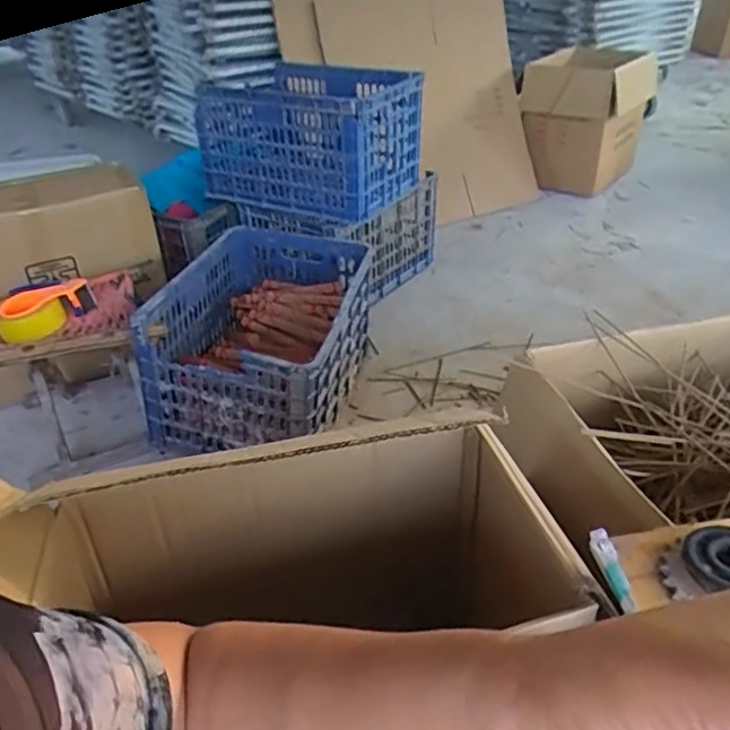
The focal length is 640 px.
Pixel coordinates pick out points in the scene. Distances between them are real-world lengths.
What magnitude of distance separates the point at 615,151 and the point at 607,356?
5.168 feet

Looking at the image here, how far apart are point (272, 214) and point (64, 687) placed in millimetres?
1317

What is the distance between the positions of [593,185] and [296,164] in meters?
1.166

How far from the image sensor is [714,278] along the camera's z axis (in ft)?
5.764

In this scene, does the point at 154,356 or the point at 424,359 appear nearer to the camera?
the point at 154,356

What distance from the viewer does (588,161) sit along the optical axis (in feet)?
6.825

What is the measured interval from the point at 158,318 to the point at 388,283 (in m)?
0.689

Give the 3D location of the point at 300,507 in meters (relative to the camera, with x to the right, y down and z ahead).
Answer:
(-0.073, 0.161, 0.717)

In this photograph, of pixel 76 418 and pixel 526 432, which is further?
pixel 76 418

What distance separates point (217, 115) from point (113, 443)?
2.439 feet

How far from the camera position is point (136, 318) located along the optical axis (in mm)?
1078

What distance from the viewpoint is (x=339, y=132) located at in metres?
1.316

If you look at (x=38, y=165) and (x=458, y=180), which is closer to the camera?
(x=38, y=165)

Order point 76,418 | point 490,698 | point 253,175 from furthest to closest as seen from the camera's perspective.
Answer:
point 253,175, point 76,418, point 490,698

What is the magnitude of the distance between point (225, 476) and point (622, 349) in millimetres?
526

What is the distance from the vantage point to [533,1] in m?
2.353

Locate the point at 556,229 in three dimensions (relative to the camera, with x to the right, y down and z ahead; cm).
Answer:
(57.9, -40.8, 192.1)

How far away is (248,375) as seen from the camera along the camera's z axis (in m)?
1.042

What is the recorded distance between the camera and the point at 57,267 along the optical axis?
50.20 inches

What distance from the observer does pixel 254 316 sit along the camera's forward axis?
4.331 ft

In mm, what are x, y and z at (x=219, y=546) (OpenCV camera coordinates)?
(-163, 204, 713)

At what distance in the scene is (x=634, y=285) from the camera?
1.736 metres

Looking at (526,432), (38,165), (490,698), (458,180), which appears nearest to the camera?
(490,698)
